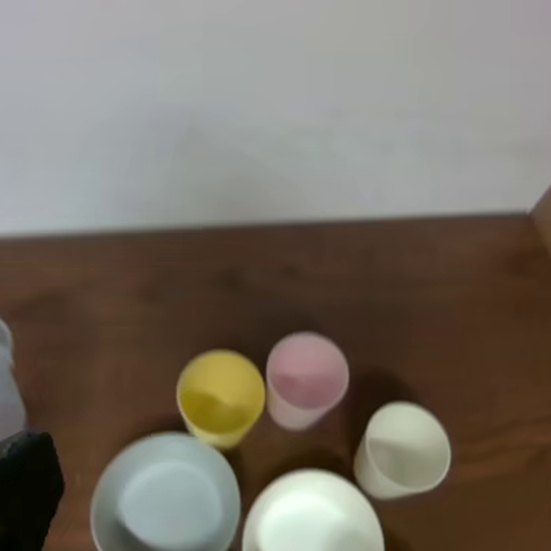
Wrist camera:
1. An instruction says 'move ___ from the pink cup at (307,363) to reach the yellow cup at (220,384)' in the camera's view. Which word would make it wrong, left or right?
right
2. After turning this image 90 degrees to the left, is the pale grey bowl at (167,497) in the bottom or top half?
bottom
3. To back off from the yellow cup at (220,384), should the gripper head right or left in the camera's view?
right
